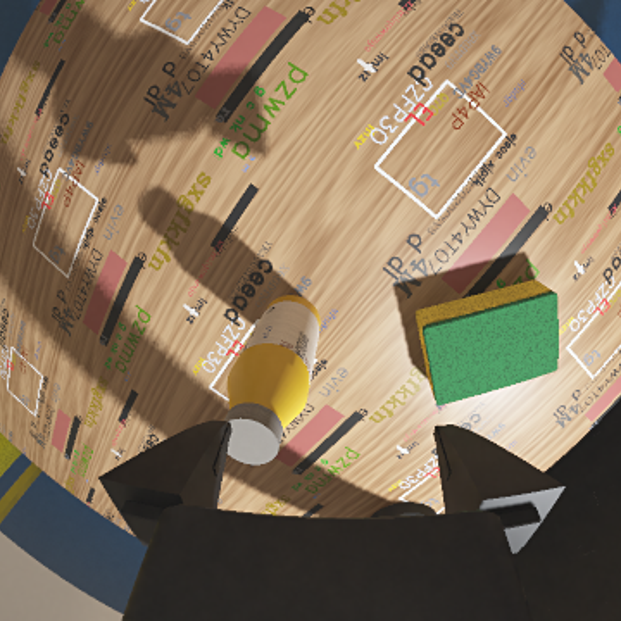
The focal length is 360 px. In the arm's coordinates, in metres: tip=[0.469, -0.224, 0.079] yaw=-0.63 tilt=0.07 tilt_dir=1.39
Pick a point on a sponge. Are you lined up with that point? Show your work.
Sponge: at (489, 340)
Going straight down, the gripper lands at: (341, 297)
Offset right in the picture ≈ 0.115 m
Offset up in the picture ≈ -0.018 m
Picture right, in the arm's axes = (cos(yaw), sin(yaw)) = (cos(-0.63), sin(-0.63)) = (0.808, -0.589)
Picture up, in the arm's axes = (-sin(yaw), cos(yaw)) = (0.589, 0.808)
Move = offset right * picture right + offset up * picture up = 0.115 * (0.808, -0.589) + (-0.018) * (0.589, 0.808) = (0.082, -0.082) m
New position = tip + move = (0.469, -0.224) + (0.082, -0.082) = (0.551, -0.306) m
Length of the move = sqrt(0.082^2 + (-0.082)^2) = 0.116 m
Lined up (within 0.02 m)? 0.116 >= 0.02, so no
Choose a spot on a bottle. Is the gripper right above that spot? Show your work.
Bottle: at (271, 378)
Going straight down, the gripper lands at: (341, 297)
Offset right in the picture ≈ -0.034 m
Offset up in the picture ≈ -0.005 m
Picture right, in the arm's axes = (cos(yaw), sin(yaw)) = (cos(-0.63), sin(-0.63)) = (0.808, -0.589)
Picture up, in the arm's axes = (-sin(yaw), cos(yaw)) = (0.589, 0.808)
Move = offset right * picture right + offset up * picture up = -0.034 * (0.808, -0.589) + (-0.005) * (0.589, 0.808) = (-0.030, 0.016) m
New position = tip + move = (0.469, -0.224) + (-0.030, 0.016) = (0.439, -0.208) m
Length of the move = sqrt((-0.030)^2 + 0.016^2) = 0.034 m
Lined up (within 0.02 m)? 0.034 >= 0.02, so no
